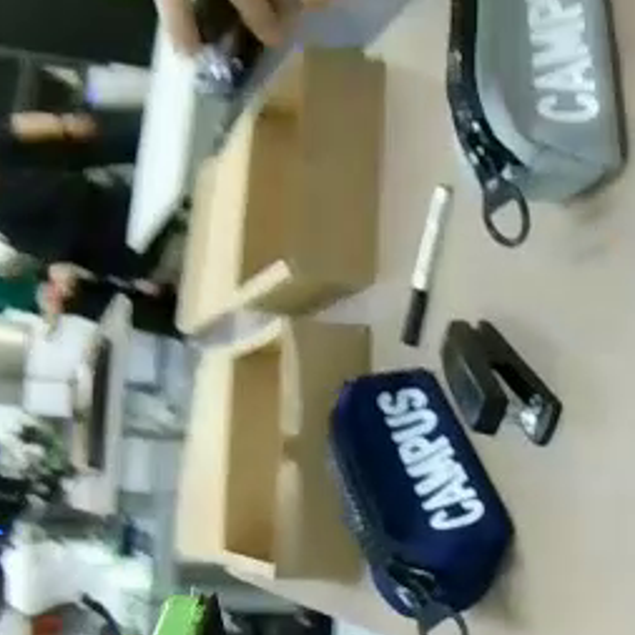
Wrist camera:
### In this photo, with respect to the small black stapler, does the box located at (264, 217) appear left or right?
left

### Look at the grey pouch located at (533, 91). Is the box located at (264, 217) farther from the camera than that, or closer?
farther

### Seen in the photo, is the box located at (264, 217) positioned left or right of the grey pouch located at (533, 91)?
left

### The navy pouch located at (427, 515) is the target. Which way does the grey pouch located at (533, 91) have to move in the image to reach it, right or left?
left

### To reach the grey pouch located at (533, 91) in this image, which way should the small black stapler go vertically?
up

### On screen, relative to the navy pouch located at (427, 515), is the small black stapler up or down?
up

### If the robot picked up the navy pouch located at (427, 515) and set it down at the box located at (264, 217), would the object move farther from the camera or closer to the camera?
farther

